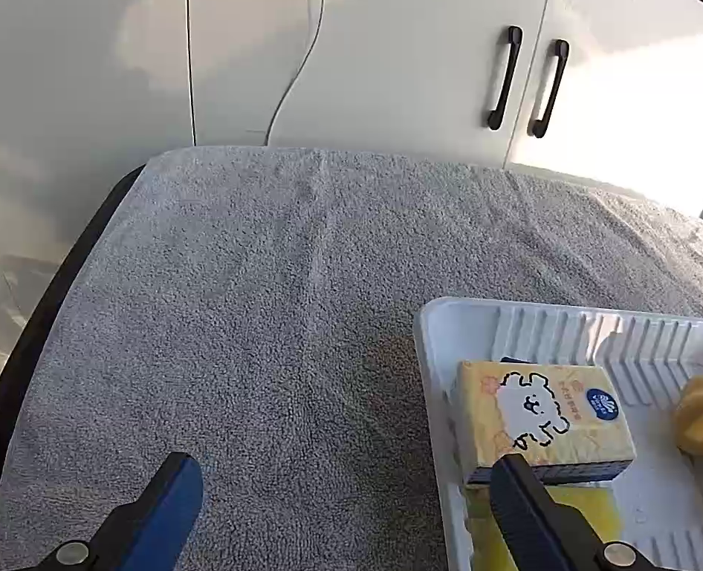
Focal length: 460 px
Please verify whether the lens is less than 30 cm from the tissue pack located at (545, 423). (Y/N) Y
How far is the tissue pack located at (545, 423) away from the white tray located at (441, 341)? 8.3 cm
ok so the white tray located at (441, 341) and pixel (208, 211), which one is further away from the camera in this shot pixel (208, 211)
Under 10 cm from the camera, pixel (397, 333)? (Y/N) N
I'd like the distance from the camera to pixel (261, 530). 17.0 cm
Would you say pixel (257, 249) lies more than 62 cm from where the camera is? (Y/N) N
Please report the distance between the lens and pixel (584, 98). 48.2 cm
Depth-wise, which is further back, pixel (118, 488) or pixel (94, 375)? pixel (94, 375)
